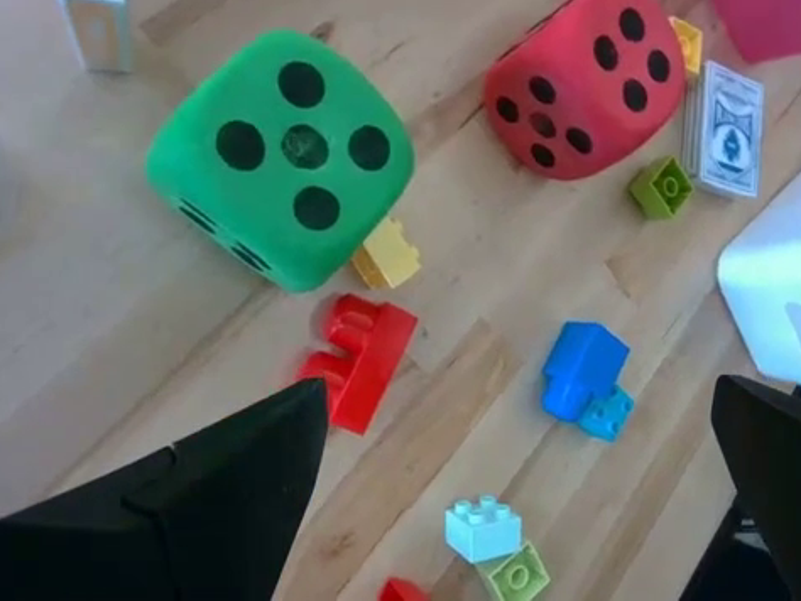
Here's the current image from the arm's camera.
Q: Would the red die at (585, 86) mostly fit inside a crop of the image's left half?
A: no
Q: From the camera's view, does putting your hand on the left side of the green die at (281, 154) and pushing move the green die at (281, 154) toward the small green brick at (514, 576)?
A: yes
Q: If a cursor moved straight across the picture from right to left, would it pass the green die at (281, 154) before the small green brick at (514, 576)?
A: no
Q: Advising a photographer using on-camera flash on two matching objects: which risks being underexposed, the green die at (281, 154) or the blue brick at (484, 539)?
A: the blue brick
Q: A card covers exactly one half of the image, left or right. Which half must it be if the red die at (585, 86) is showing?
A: left
